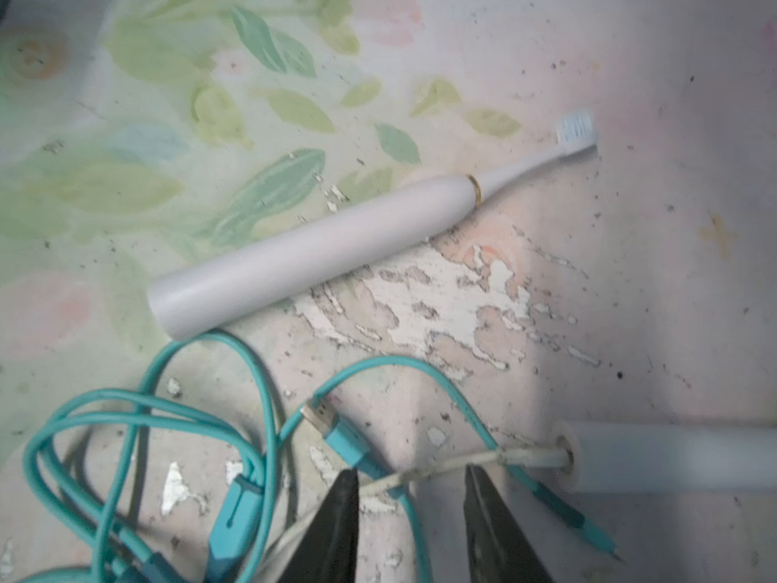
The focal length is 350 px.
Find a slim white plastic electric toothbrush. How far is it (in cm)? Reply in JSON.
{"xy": [209, 293], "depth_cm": 13.5}
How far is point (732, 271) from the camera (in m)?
0.191
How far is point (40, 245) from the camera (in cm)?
14.8
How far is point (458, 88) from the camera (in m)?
0.198
